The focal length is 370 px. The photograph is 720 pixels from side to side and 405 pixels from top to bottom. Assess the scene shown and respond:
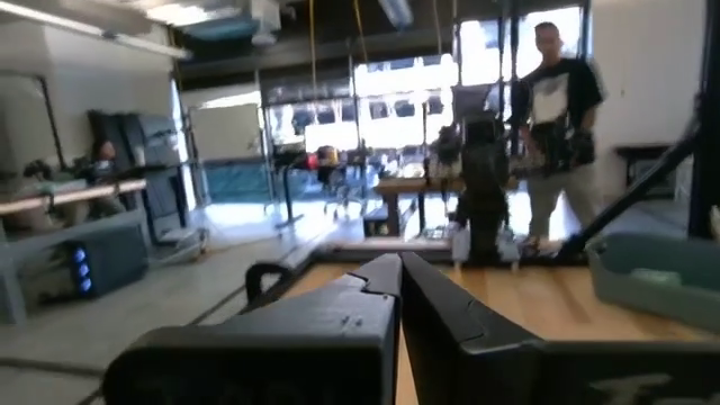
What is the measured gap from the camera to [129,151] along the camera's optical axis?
170.17 inches

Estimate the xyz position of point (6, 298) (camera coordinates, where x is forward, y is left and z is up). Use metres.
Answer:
(2.606, 2.578, -0.666)

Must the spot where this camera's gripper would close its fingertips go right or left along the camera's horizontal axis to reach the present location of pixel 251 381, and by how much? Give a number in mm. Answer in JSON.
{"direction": "left", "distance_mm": 21}

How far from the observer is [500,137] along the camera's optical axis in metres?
0.581

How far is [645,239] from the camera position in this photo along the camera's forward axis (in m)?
0.586

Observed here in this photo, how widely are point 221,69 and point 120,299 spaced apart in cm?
308.4

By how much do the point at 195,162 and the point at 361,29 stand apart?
2.704 m

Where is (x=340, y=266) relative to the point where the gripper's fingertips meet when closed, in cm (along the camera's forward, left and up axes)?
(68.8, 6.1, -11.1)

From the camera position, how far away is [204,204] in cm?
482.5

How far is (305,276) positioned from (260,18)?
4.384 metres

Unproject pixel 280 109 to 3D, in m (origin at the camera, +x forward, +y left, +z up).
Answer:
(4.510, 1.027, 1.197)

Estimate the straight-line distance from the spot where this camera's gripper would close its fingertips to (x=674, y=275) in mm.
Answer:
637

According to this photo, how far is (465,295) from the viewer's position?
0.076 metres

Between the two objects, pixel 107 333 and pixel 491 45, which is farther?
pixel 491 45

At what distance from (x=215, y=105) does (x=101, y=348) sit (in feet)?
10.625

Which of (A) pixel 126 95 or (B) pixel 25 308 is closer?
(B) pixel 25 308

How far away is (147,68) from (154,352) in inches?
221.51

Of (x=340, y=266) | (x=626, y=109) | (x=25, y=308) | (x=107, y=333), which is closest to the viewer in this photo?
(x=340, y=266)

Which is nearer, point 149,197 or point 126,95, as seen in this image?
point 149,197

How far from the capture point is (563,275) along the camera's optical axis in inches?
25.70

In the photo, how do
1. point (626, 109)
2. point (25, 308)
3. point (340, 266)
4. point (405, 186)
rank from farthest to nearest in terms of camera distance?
point (626, 109) → point (25, 308) → point (405, 186) → point (340, 266)

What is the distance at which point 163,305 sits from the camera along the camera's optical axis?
2803 millimetres

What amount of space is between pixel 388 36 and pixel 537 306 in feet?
13.769

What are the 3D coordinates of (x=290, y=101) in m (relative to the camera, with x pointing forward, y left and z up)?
(4.535, 0.907, 1.302)

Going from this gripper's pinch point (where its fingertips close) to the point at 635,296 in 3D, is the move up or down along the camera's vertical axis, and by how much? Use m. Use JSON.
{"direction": "down", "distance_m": 0.107}

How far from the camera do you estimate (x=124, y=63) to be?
14.394ft

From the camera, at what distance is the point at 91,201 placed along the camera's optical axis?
334.4 centimetres
